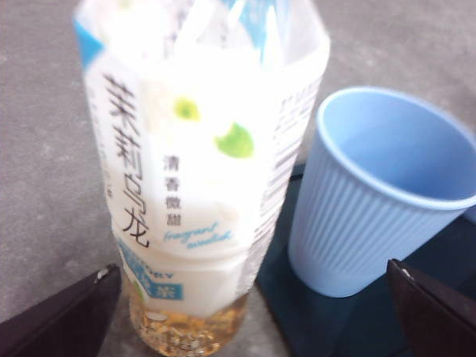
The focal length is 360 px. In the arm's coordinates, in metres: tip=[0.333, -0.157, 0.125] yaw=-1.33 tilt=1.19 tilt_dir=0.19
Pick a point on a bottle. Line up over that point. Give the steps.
Bottle: at (202, 83)
Where the gripper would land: (257, 272)
Offset right in the picture ≈ -0.021 m
Offset up in the picture ≈ -0.002 m
Picture right, in the arm's axes = (cos(yaw), sin(yaw)) = (cos(-1.33), sin(-1.33)) = (0.238, -0.971)
Picture up, in the arm's axes = (-sin(yaw), cos(yaw)) = (0.971, 0.238)
Move = offset right × picture right + offset up × picture up = -0.021 × (0.238, -0.971) + (-0.002) × (0.971, 0.238) = (-0.007, 0.020) m
Goal = tip + move = (0.333, -0.157) + (-0.007, 0.020) = (0.326, -0.137) m
Distance to move = √((-0.007)² + 0.020²) = 0.021 m
Lined up already (within 0.02 m)? 0.021 ≥ 0.02, so no
